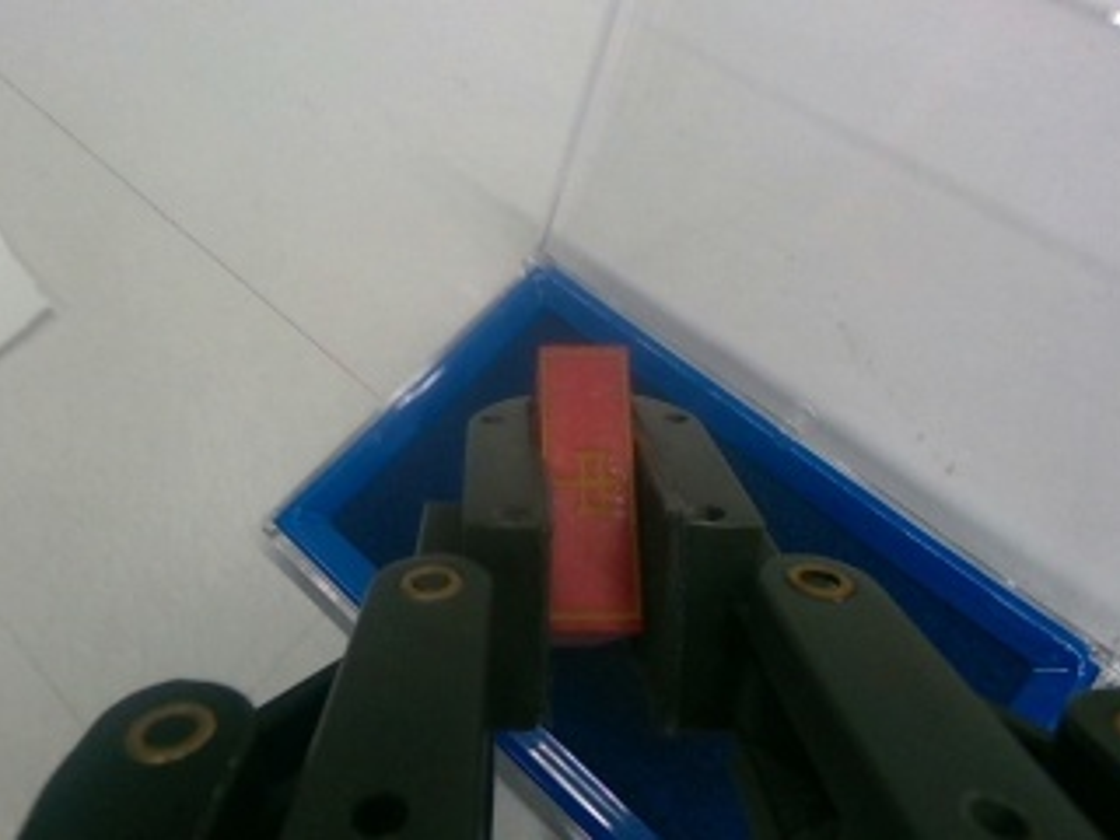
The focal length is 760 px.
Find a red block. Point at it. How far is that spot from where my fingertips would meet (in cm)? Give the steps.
Where the fingertips would meet: at (569, 463), depth ~ 11.2 cm
Red block: at (579, 372), depth ~ 9.8 cm
Ahead = object depth - fingertip depth = 9.8 - 11.2 = -1.4 cm
Right of the fingertips ~ 0.0 cm
Down from the fingertips ~ -1.2 cm
Straight-line distance = sqrt(ahead**2 + right**2 + down**2) = sqrt((-1.4)**2 + 0.0**2 + (-1.2)**2) = 1.8 cm
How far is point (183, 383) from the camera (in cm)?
18.6
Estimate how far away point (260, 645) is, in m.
0.159
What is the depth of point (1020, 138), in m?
0.203
